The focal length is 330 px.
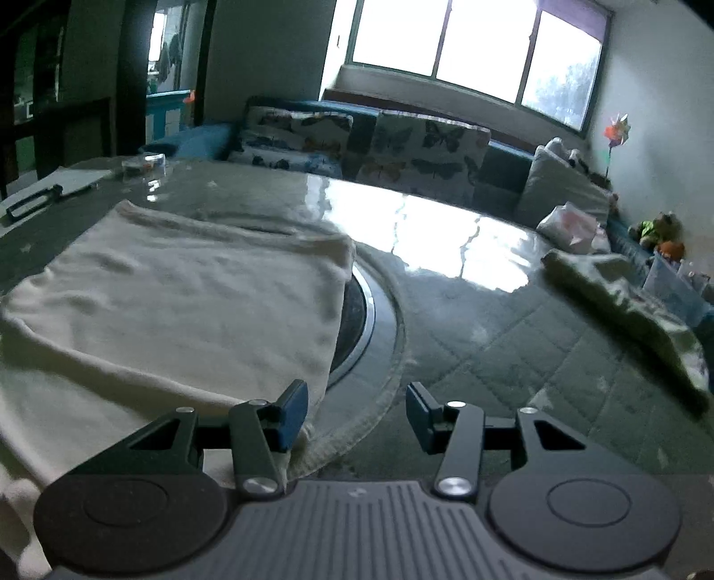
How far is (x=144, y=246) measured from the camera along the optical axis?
10.74 inches

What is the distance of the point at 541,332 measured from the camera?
0.28m

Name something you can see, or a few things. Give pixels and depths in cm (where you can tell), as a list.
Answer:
- crumpled patterned cloth (625, 304): 30.4 cm
- round inset ring (366, 321)

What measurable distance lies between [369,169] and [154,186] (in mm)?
1394

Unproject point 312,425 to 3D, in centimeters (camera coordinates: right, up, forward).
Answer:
(-2.5, -6.3, 17.0)

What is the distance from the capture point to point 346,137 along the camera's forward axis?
1.59 meters

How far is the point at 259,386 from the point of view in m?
0.18

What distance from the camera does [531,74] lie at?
185.5 centimetres

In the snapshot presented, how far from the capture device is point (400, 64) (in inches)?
79.64

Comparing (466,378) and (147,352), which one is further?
(466,378)

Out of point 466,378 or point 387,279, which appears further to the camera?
point 387,279

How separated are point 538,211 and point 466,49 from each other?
1.49 metres

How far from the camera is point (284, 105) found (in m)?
1.61

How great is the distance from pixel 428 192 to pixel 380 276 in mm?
1441

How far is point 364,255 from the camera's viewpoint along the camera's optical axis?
327 mm

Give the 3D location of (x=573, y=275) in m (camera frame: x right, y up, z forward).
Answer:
(0.270, 0.042, 0.351)

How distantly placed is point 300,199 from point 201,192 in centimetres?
14.0

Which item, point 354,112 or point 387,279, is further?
point 354,112
